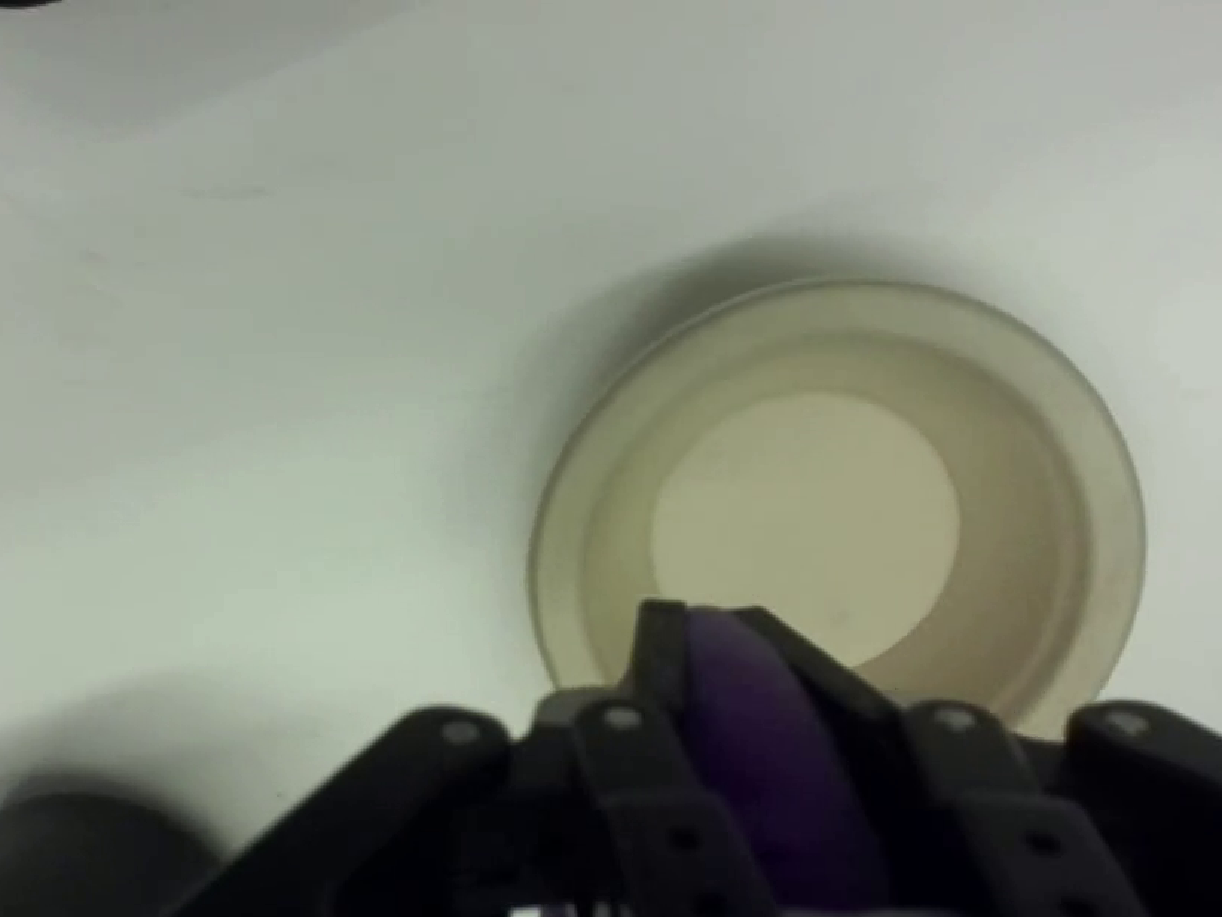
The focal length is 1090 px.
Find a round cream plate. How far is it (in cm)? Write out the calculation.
Location: (843, 465)
Edge pixels: (558, 467), (1141, 526)
Apparent span = √((1141 - 558)² + (526 - 467)²) = 586 px
Physical span ≈ 15.5 cm
Distance from the camera = focal length × physical span / apparent span = 1090 × 15.5 / 586 = 28.8 cm
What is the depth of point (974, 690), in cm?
31.3
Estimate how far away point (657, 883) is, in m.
0.093
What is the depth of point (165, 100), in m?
0.291
